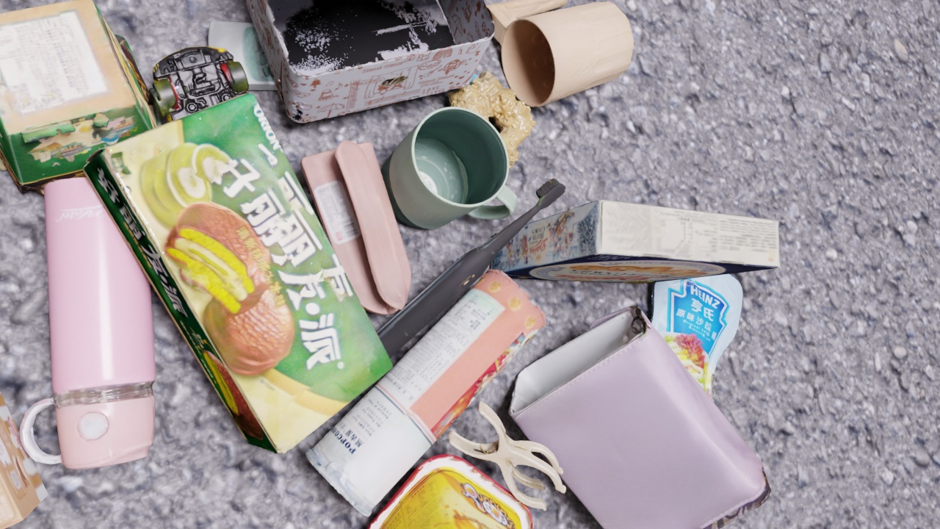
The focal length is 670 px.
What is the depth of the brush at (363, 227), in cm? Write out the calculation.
Opposite edges: (334, 148), (389, 314)
Actual size across the view ≈ 14.6 cm
Size in the image = sqrt((389 - 334)^2 + (314 - 148)^2) = 175 px
Depth = focal length * actual size / size in the image = 670 * 14.6 / 175 = 55.9 cm
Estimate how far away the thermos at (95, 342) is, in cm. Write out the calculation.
Opposite edges: (85, 178), (55, 463)
Actual size across the view ≈ 20.4 cm
Size in the image = sqrt((85 - 55)^2 + (463 - 178)^2) = 287 px
Depth = focal length * actual size / size in the image = 670 * 20.4 / 287 = 47.6 cm
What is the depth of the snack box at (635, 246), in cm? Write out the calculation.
Opposite edges: (499, 252), (779, 252)
Actual size across the view ≈ 24.8 cm
Size in the image = 779 - 499 = 280 px
Depth = focal length * actual size / size in the image = 670 * 24.8 / 280 = 59.3 cm
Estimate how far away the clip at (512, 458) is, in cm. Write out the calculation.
Opposite edges: (452, 430), (546, 508)
Actual size across the view ≈ 10.0 cm
Size in the image = sqrt((546 - 452)^2 + (508 - 430)^2) = 122 px
Depth = focal length * actual size / size in the image = 670 * 10.0 / 122 = 54.9 cm
